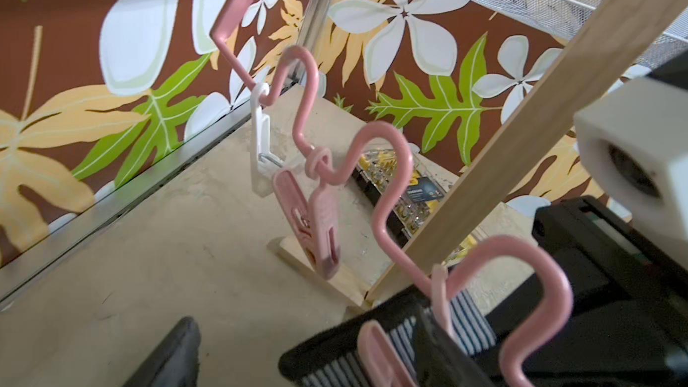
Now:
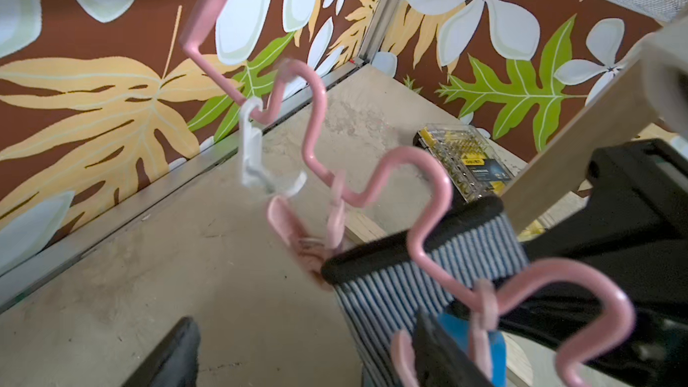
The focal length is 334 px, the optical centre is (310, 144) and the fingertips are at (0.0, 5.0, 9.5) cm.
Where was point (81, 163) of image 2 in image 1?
out of view
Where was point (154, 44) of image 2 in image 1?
[2, 76]
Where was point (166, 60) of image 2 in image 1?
[25, 97]
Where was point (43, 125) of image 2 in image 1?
out of view
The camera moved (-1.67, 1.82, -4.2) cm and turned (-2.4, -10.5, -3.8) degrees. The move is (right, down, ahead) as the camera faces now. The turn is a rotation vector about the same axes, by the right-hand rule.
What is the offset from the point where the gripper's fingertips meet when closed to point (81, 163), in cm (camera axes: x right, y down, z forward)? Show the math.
Match in image 1: out of view, so can't triangulate
Depth ≈ 27.6 cm
Right of the camera = (x - centre x) * depth / focal length = (81 - 310) * 27.6 / 334 = -18.9 cm
Down from the camera = (y - centre y) * depth / focal length = (163 - 144) * 27.6 / 334 = 1.6 cm
Offset = (right, down, depth) - fingertips = (-18.9, 1.6, 27.6) - (0.0, 5.0, 9.5) = (-18.9, -3.4, 18.1) cm
Would closing now pinch that exact spot? no
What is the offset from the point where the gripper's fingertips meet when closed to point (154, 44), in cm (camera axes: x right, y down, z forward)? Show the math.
Match in image 1: (2, 76)
Lens distortion: small
Corrected for the turn = (2, 76) rotated by (2.4, 10.5, 3.8) degrees = (102, 55)
Shift in x = 102 - 154 = -52 px
Pixels from centre = 102 - 310 = -208 px
Depth = (focal length * move right - pixels from centre * move ahead) / shift = (334 * (-1.67) - (-208) * (-4.2)) / (-52) = (-557.78 - 873.6) / (-52) = -1431.38 / (-52) = 27.5 cm
Right of the camera ≈ -12.8 cm
Down from the camera ≈ -7.8 cm
Offset = (right, down, depth) - fingertips = (-12.8, -7.8, 27.5) - (0.0, 5.0, 9.5) = (-12.8, -12.8, 18.0) cm
Would closing now pinch that exact spot? no
